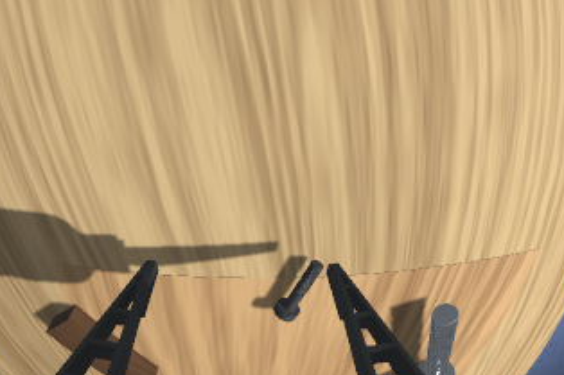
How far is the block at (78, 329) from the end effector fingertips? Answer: 0.131 m, roughly.
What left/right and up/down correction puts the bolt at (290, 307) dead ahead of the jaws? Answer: Go 0.028 m to the right and 0.041 m down.
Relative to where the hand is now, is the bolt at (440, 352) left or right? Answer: Pretty sure it's right.
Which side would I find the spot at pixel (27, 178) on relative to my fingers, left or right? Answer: Left, as far as I can tell.
